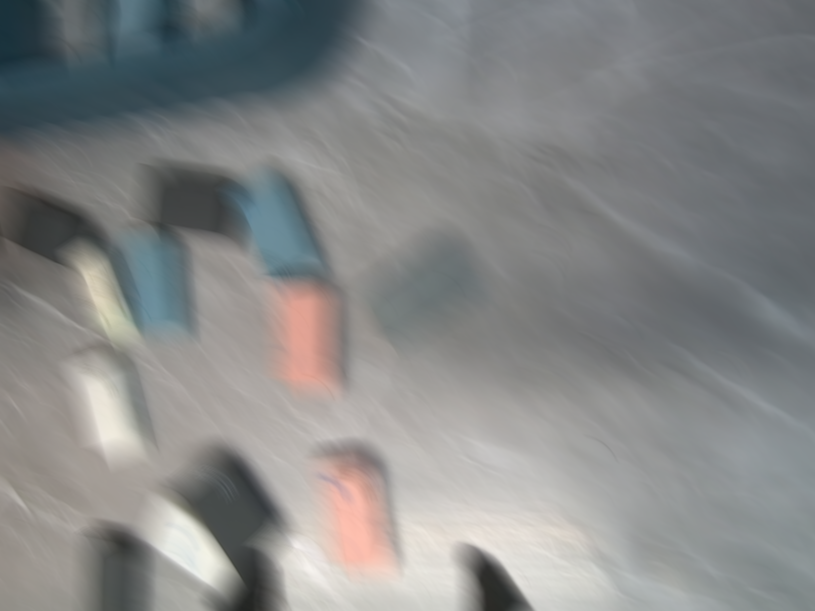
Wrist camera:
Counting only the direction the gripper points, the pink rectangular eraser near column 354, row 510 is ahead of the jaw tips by 3 in.
